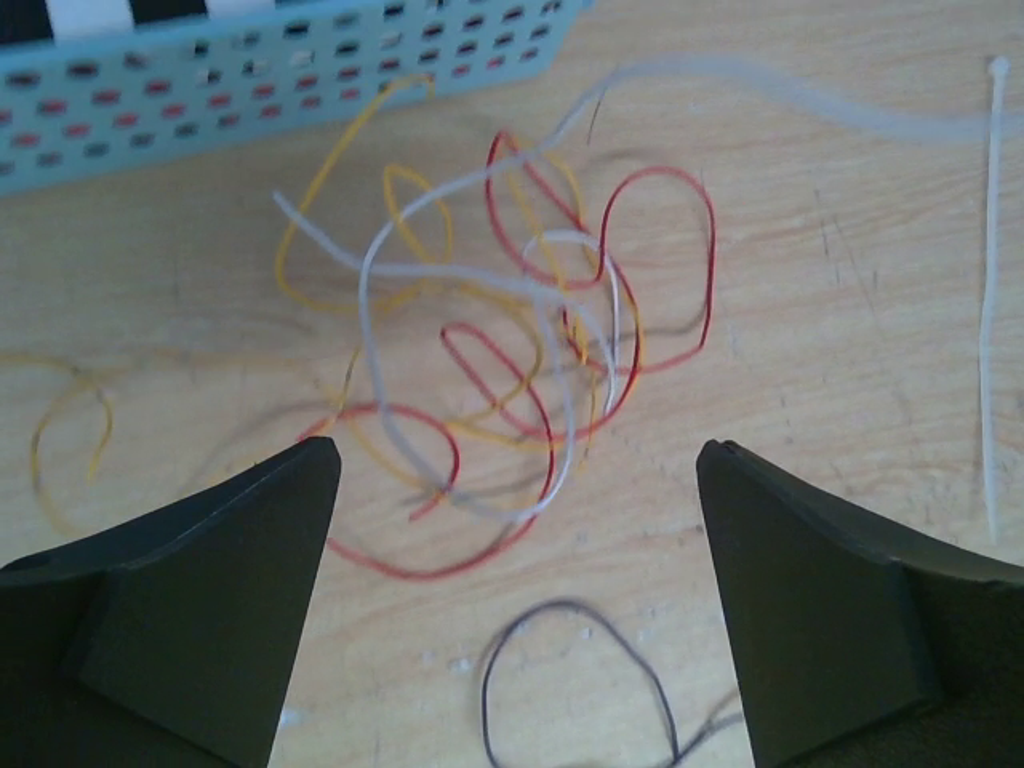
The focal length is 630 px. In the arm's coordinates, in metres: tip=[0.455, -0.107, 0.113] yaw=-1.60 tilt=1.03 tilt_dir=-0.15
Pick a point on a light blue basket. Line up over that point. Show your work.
Light blue basket: at (165, 92)
Going straight down, the gripper lands at: (447, 466)
Gap right in the picture ≈ -0.095 m
Gap up in the picture ≈ 0.114 m
Picture right, in the arm's axes = (cos(yaw), sin(yaw)) = (cos(-1.60), sin(-1.60)) = (-0.029, -1.000)
Picture up, in the arm's axes = (-sin(yaw), cos(yaw)) = (1.000, -0.029)
Move = gap right × picture right + gap up × picture up = -0.095 × (-0.029, -1.000) + 0.114 × (1.000, -0.029) = (0.117, 0.092) m
Target = tip + move = (0.455, -0.107) + (0.117, 0.092) = (0.572, -0.015) m
Length of the move = √(0.117² + 0.092²) = 0.149 m
Lined up before moving (within 0.02 m)? 0.149 ≥ 0.02, so no
